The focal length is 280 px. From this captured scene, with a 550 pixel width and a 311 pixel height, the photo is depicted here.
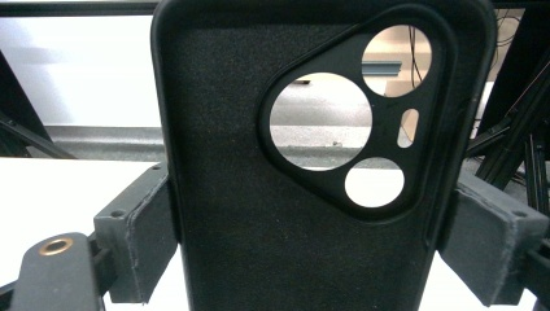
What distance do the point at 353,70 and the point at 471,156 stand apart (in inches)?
50.16

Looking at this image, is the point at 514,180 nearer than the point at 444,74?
No

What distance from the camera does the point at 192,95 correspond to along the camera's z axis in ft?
0.221

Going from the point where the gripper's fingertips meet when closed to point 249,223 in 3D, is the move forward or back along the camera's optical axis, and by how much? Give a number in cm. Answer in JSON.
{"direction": "back", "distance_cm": 3.3}

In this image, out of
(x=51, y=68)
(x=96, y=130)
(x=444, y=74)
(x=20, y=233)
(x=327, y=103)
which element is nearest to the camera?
(x=444, y=74)

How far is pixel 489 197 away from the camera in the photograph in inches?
2.72

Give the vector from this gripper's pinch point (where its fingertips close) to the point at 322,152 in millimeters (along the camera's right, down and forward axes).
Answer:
(230, -22, 1294)

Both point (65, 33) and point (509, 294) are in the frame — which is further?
point (65, 33)

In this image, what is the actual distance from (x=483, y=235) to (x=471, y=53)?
4.2cm

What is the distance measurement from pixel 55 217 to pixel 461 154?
1.203 feet

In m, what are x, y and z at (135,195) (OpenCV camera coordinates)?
(-0.034, 0.010, 0.069)

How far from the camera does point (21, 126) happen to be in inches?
48.53

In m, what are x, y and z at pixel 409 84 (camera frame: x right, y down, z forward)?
(0.605, -0.316, 1.259)

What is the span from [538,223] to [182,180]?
0.272 ft

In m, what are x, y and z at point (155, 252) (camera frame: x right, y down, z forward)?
(-0.030, 0.024, 0.070)

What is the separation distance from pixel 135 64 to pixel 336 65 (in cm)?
144.0

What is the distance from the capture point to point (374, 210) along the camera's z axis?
0.079m

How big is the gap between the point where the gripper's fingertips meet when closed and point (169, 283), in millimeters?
186

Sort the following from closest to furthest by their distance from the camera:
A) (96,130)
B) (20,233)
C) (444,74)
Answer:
(444,74)
(20,233)
(96,130)

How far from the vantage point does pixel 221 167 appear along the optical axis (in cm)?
7.4

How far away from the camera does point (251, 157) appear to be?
73mm

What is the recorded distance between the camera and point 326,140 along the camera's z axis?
148.3cm

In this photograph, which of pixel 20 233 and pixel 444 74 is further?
pixel 20 233

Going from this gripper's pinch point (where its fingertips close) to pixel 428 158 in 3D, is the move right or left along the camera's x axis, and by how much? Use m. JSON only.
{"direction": "right", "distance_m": 0.031}

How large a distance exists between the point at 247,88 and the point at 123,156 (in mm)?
1622

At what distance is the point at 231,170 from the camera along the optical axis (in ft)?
0.242

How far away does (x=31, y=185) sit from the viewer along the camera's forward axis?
348 millimetres
